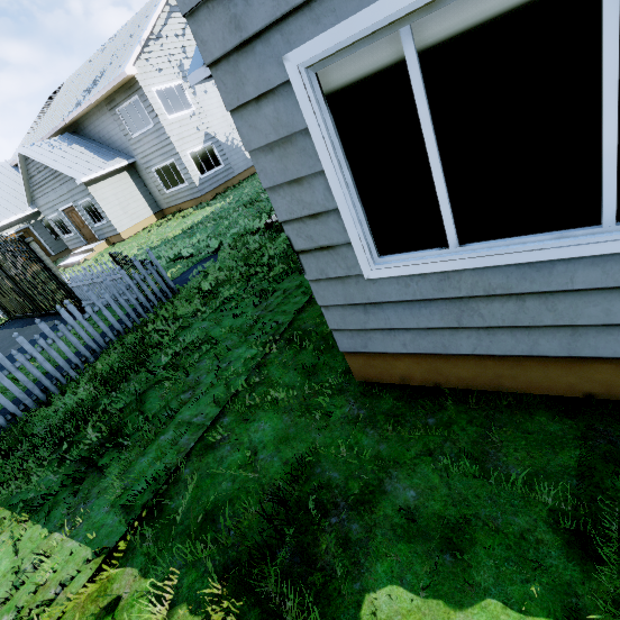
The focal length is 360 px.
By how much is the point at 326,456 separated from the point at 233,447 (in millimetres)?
1005

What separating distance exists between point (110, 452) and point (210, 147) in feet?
63.0

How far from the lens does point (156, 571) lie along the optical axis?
268 centimetres

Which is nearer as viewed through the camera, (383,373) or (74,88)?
(383,373)

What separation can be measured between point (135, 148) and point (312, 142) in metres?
21.0

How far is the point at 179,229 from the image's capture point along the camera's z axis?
15155 millimetres

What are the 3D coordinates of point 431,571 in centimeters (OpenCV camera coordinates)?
(68, 144, 196)

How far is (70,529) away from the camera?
3.40 meters

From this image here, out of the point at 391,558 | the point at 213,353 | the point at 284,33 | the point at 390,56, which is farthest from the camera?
the point at 213,353

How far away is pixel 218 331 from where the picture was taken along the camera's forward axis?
5.65 meters

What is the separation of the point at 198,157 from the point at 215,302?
1540 centimetres

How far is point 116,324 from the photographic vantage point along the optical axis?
723 cm

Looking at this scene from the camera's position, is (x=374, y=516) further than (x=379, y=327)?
No

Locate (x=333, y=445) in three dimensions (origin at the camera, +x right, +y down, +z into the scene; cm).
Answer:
(19, 111, 294)

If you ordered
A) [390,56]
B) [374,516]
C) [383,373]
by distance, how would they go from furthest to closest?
[383,373]
[374,516]
[390,56]

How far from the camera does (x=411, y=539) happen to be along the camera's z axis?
7.00ft

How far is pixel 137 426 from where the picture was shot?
4.24m

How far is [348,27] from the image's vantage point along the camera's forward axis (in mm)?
1681

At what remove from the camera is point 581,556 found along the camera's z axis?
68.8 inches

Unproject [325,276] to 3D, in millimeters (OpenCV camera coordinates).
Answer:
(119, -249, 2712)

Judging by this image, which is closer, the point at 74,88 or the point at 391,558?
the point at 391,558

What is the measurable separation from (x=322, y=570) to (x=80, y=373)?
20.8 ft

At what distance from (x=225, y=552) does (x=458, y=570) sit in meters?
1.58
